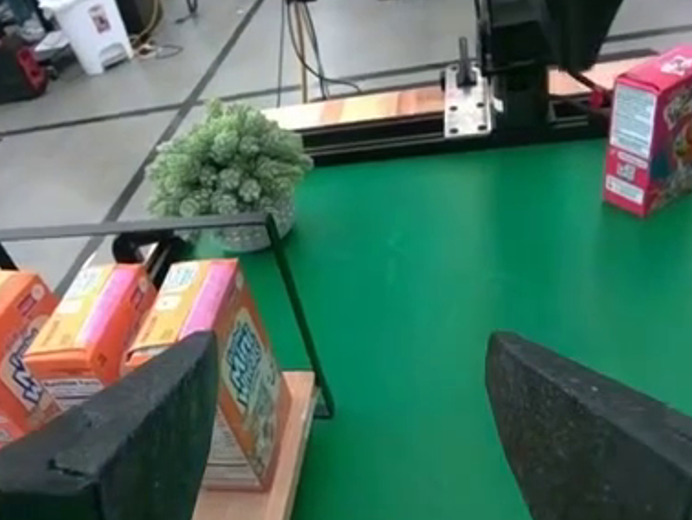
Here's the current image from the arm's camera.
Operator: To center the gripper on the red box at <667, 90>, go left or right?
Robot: right
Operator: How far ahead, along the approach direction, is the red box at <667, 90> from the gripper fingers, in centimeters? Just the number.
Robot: 35
